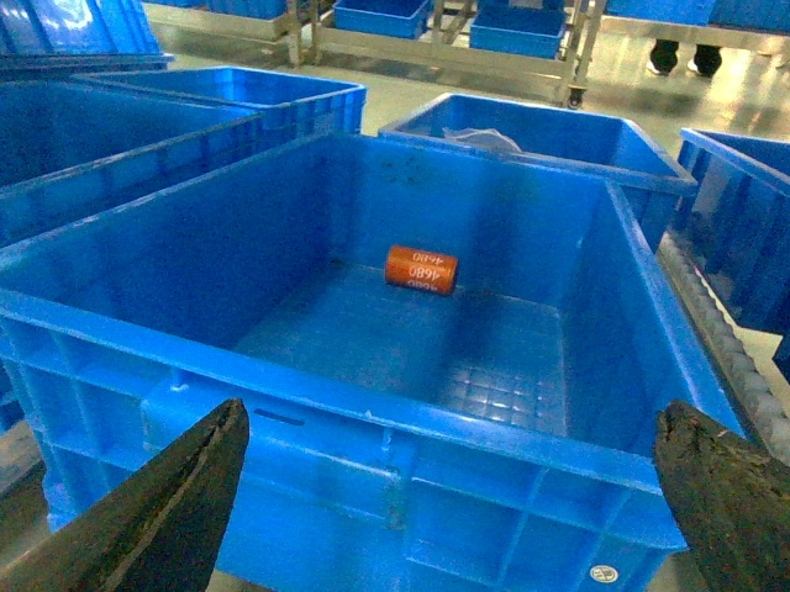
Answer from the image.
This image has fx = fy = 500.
the orange cap seen at (x=421, y=270) maximum length (cm) = 7.9
depth of the orange cap seen at (x=421, y=270) (cm) = 56.3
camera range to the crate seen at (x=605, y=147) (cm) = 91.5
the orange cap seen at (x=421, y=270) aperture needed (cm) = 4.4
